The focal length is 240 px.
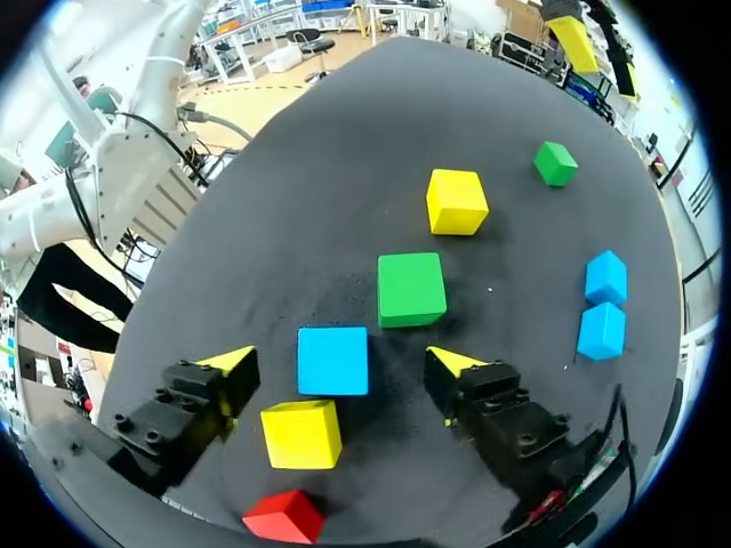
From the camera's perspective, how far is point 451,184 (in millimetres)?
125

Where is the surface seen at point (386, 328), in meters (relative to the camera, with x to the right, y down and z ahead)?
(0.020, 0.034, 0.127)

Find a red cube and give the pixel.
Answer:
(283, 517)

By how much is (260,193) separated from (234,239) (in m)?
0.043

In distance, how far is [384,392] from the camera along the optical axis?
114 millimetres

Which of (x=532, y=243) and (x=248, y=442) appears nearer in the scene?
(x=248, y=442)

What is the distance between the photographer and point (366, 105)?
21.2 cm

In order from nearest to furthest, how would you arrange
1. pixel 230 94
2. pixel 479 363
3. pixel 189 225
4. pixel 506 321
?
pixel 479 363, pixel 506 321, pixel 189 225, pixel 230 94

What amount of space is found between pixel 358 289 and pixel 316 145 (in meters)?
0.135

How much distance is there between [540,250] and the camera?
133mm

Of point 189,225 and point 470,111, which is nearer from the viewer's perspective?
point 189,225

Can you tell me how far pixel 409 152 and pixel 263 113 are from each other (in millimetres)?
2019

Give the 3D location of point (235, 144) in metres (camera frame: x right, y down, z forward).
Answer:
(-0.852, -0.913, 1.492)

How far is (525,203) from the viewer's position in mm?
149

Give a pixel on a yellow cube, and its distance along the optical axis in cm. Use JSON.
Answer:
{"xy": [303, 434], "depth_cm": 8.2}

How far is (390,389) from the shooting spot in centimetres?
11.4

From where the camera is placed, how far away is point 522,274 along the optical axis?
0.129m

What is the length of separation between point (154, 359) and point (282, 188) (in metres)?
0.171

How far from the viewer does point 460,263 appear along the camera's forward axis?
137mm
